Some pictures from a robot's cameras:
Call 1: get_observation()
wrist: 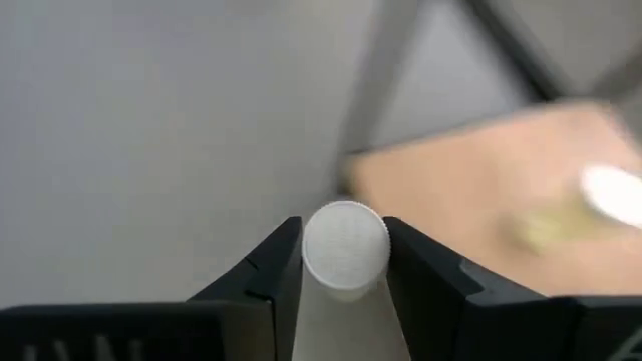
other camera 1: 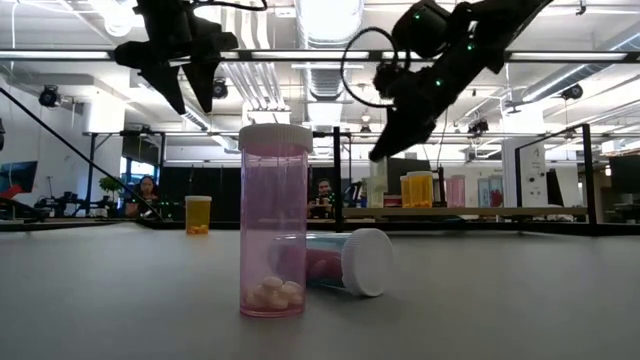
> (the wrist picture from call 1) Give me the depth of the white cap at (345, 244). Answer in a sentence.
The depth is 93 mm.
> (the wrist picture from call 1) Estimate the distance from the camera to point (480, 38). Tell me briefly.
Roughly 311 mm from the viewpoint.
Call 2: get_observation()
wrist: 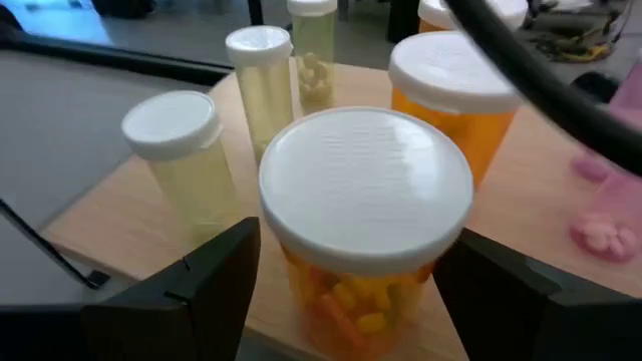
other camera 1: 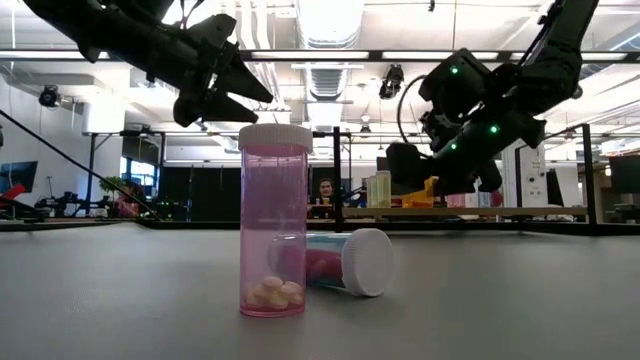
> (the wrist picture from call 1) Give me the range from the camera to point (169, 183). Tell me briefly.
About 228 mm.
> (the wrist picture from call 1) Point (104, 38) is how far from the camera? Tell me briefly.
Depth: 276 mm.
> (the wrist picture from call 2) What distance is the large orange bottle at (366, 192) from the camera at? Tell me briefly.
76 mm or so.
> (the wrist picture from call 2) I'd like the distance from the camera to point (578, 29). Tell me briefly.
Around 2378 mm.
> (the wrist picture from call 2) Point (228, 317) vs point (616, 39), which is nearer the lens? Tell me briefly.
Closer: point (228, 317)
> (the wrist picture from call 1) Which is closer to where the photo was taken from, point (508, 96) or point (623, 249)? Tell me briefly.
Closer: point (623, 249)
